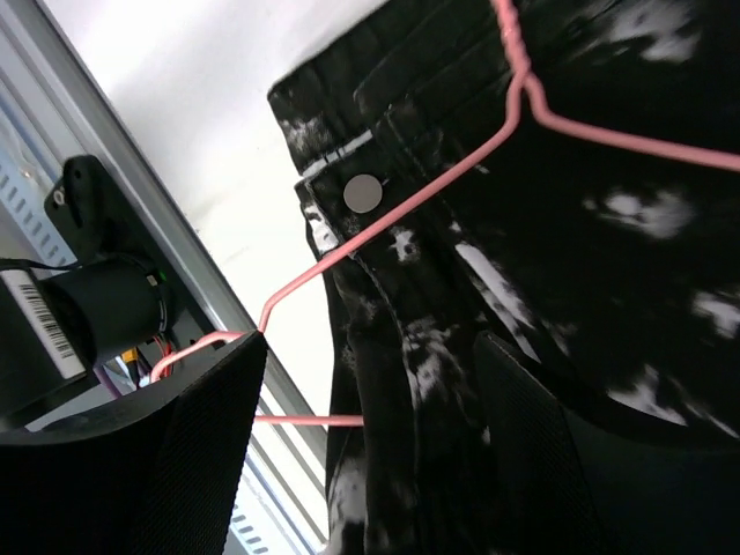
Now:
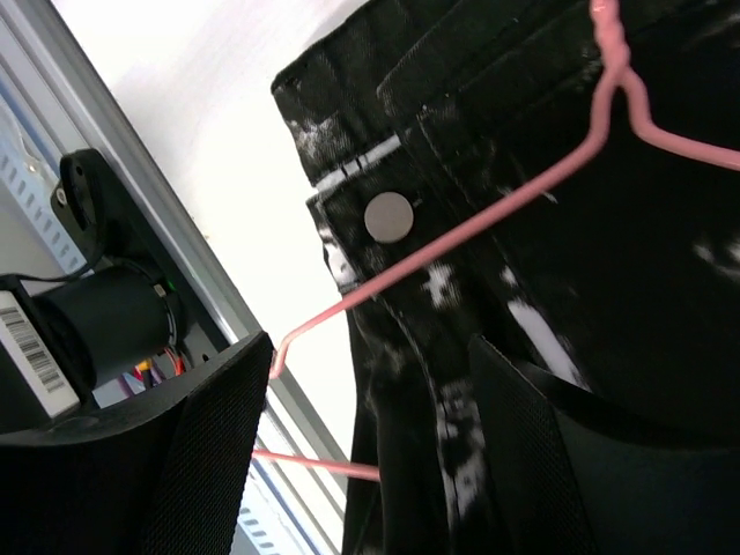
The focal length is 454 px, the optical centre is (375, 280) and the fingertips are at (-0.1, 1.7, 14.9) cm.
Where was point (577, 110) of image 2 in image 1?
[498, 106]
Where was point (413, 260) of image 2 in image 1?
[383, 224]
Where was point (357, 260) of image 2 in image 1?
[338, 227]
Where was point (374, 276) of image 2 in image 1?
[351, 238]
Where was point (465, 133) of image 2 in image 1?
[420, 124]
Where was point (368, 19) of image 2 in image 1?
[346, 43]
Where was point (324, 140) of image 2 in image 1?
[311, 135]
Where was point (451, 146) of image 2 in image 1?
[410, 134]
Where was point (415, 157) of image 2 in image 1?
[383, 144]
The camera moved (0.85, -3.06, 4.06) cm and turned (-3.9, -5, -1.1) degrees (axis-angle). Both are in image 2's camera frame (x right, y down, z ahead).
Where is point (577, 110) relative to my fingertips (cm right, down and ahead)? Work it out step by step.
Match in image 1: (498, 106)
Lens distortion: small
Corrected for the turn = (498, 106) rotated by (3.9, 5, 1.1) degrees = (550, 67)
Shift in y = 67 - 110 = -43 px
Pixels from centre = 67 - 280 = -213 px
Depth = (focal length · move down - pixels from centre · move ahead) / shift = (454 · (-3.06) - (-213) · 4.06) / (-43) = (-1389.24 - (-864.78)) / (-43) = -524.46 / (-43) = 12.2 cm
Right of the camera = (x - centre x) · depth / focal length = (577 - 375) · 12.2 / 454 = 5.4 cm
Down from the camera = (y - centre y) · depth / focal length = (110 - 280) · 12.2 / 454 = -4.6 cm
From the fingertips = (right, down, depth) - fingertips = (5.4, -4.6, 12.2) - (-0.1, 1.7, 14.9) = (5.5, -6.3, -2.7) cm
Between the fingers? no
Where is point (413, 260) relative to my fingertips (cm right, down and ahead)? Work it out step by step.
Match in image 1: (383, 224)
Lens distortion: small
Corrected for the turn = (383, 224) rotated by (3.9, 5, 1.1) degrees = (425, 192)
Shift in y = 192 - 260 = -68 px
Pixels from centre = 192 - 280 = -88 px
Depth = (focal length · move down - pixels from centre · move ahead) / shift = (454 · (-3.06) - (-88) · 4.06) / (-68) = (-1389.24 - (-357.28)) / (-68) = -1031.96 / (-68) = 15.2 cm
Right of the camera = (x - centre x) · depth / focal length = (413 - 375) · 15.2 / 454 = 1.3 cm
Down from the camera = (y - centre y) · depth / focal length = (260 - 280) · 15.2 / 454 = -0.7 cm
From the fingertips = (right, down, depth) - fingertips = (1.3, -0.7, 15.2) - (-0.1, 1.7, 14.9) = (1.4, -2.4, 0.3) cm
Between the fingers? no
